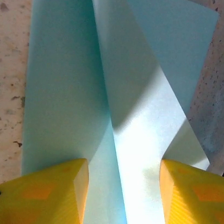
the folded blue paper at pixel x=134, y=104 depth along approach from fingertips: 15 mm
